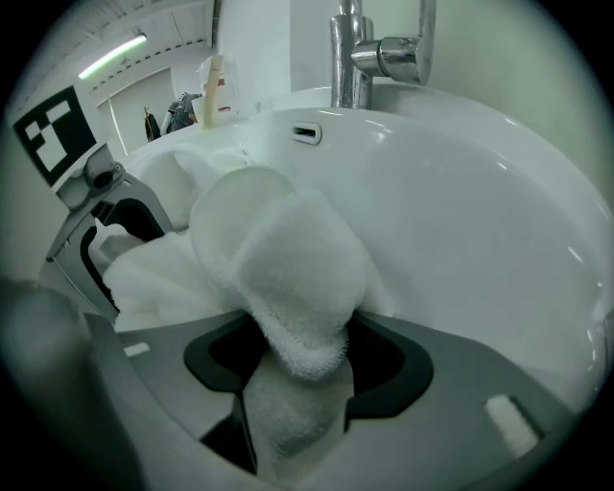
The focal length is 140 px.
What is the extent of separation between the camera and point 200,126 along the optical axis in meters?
0.32

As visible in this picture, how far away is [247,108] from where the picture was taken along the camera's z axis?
1.294 ft
